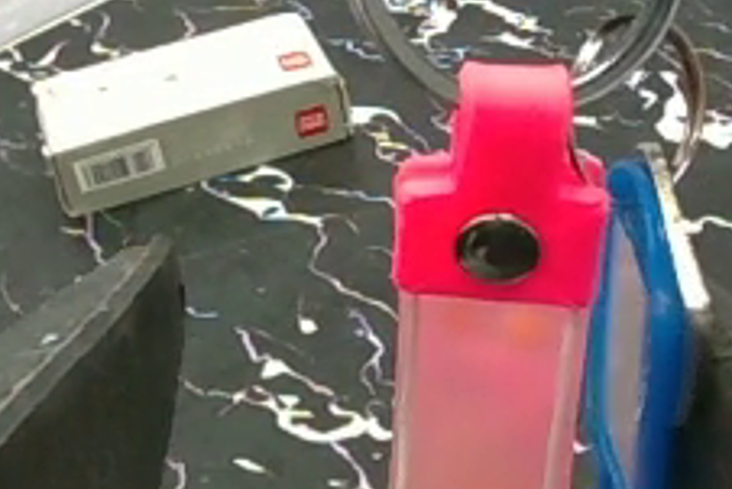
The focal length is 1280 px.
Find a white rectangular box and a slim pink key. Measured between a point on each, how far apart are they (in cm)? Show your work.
White rectangular box: pixel (160, 121), depth: about 47.4 cm
Slim pink key: pixel (497, 218), depth: about 11.0 cm
Difference across the image: about 10.4 cm
Depth difference = 47.4 - 11.0 = 36.4 cm
Total distance = sqrt(difference across the image^2 + depth difference^2) = sqrt(10.4^2 + 36.4^2) = 37.9 cm
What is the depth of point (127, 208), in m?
0.483
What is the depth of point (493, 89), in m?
0.108
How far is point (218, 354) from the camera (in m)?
0.413
